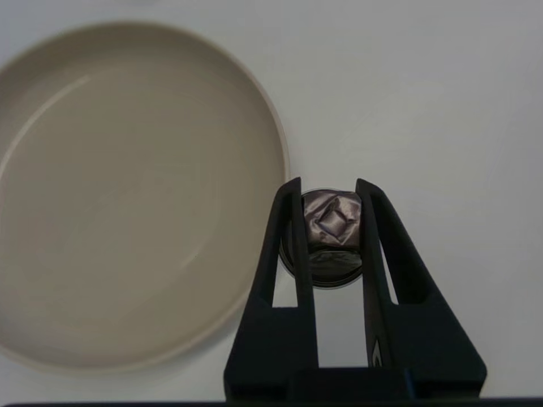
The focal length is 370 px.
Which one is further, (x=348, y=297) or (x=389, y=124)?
(x=389, y=124)

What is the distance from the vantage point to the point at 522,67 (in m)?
0.237

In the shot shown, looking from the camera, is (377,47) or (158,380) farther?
(377,47)

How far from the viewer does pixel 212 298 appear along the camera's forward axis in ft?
0.709

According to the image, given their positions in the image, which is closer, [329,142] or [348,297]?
[348,297]

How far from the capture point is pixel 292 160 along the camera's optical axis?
24.4 centimetres

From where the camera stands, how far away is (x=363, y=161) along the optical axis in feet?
0.779

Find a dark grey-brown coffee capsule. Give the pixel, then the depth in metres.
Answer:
[332,223], 0.109 metres

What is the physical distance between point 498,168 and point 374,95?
9.4 centimetres

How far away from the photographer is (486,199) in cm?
22.2

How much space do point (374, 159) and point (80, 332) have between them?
0.212m

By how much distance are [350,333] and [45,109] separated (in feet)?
0.820

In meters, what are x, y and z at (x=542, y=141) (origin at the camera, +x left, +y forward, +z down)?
(-0.179, 0.225, -0.041)

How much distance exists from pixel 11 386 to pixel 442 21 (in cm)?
37.1

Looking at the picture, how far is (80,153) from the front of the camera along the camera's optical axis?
0.254m

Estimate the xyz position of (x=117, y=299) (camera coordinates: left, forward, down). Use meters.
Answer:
(0.094, 0.232, 0.059)

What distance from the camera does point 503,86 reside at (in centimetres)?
23.6

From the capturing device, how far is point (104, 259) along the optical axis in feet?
0.783
